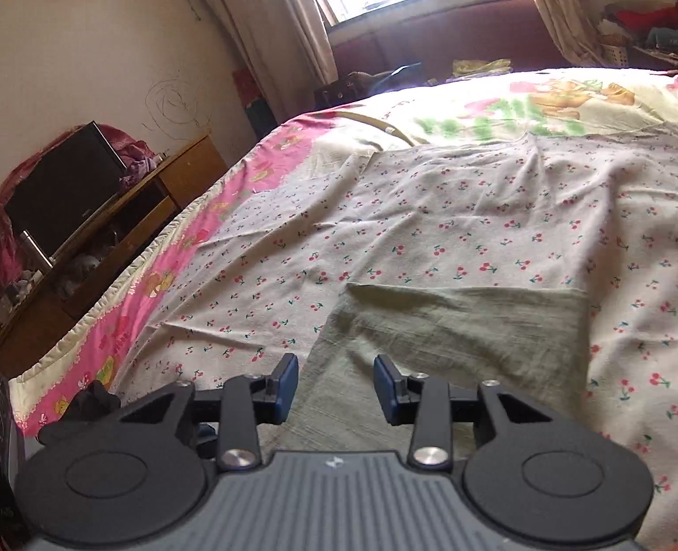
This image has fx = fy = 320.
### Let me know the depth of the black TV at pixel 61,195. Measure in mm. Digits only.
1070

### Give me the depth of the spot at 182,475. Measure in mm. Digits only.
47

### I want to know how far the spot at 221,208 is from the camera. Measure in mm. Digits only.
777

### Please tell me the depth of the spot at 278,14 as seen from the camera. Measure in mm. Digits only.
1641

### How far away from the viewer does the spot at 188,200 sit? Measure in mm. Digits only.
1295

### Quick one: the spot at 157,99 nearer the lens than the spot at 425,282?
nope

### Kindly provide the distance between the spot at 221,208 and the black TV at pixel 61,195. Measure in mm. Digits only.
1052

